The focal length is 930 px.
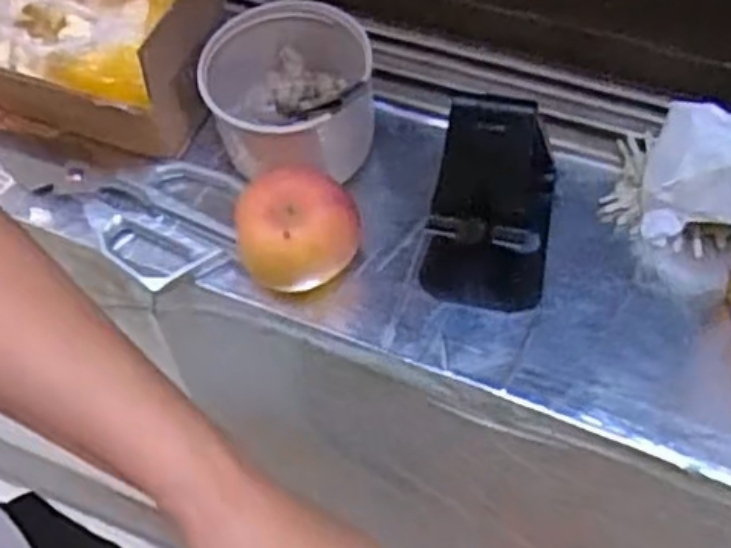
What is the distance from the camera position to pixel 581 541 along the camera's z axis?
40.15 inches

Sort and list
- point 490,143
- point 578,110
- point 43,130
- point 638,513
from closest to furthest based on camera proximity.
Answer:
point 490,143
point 578,110
point 43,130
point 638,513

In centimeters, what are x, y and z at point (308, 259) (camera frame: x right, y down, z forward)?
(-3.4, -0.9, 54.6)

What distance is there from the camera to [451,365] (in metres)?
0.545

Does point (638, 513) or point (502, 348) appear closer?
point (502, 348)

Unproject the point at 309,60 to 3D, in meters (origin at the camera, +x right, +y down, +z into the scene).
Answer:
(-0.037, -0.143, 0.622)

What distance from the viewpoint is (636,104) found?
600 mm

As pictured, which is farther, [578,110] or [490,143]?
[578,110]

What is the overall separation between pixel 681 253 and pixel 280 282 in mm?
244

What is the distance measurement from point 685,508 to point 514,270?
52.4 cm

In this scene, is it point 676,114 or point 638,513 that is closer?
point 676,114

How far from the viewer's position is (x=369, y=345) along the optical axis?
1.839ft

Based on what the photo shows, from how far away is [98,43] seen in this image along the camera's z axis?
0.642 metres

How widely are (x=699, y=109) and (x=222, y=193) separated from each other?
0.309 meters

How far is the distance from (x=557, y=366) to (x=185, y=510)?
27.3cm

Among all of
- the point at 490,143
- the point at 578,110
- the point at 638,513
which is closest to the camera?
the point at 490,143

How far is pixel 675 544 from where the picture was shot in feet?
3.220

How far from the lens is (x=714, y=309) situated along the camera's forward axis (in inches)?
22.25

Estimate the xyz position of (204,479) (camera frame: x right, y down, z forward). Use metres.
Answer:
(-0.057, 0.072, 0.330)

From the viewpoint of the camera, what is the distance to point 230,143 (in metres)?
0.636

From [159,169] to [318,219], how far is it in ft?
0.495

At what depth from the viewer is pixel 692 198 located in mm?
544

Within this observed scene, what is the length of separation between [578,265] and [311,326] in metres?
0.170
